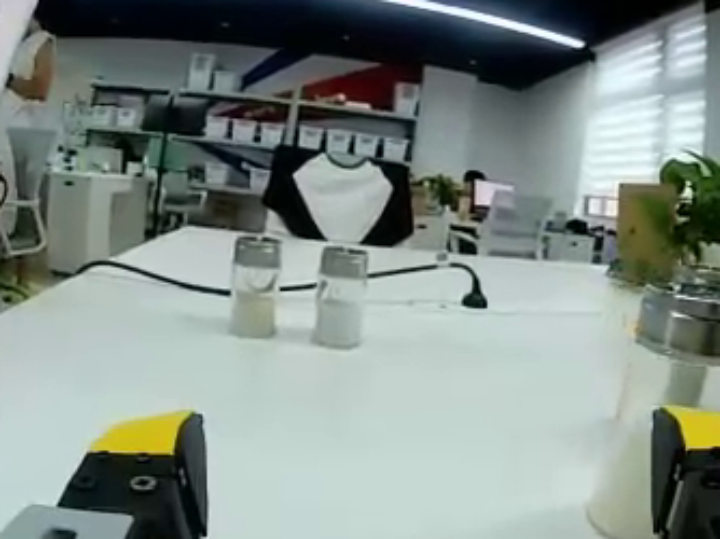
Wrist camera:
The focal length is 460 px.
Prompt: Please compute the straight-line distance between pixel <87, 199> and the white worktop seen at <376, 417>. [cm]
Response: approximately 320.7 cm

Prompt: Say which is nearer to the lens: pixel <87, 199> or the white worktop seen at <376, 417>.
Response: the white worktop seen at <376, 417>

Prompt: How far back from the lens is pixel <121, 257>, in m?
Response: approximately 0.641 m

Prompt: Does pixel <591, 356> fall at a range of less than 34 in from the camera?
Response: yep

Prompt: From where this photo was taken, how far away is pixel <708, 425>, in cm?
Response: approximately 8.1 cm

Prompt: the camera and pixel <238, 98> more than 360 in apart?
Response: nope

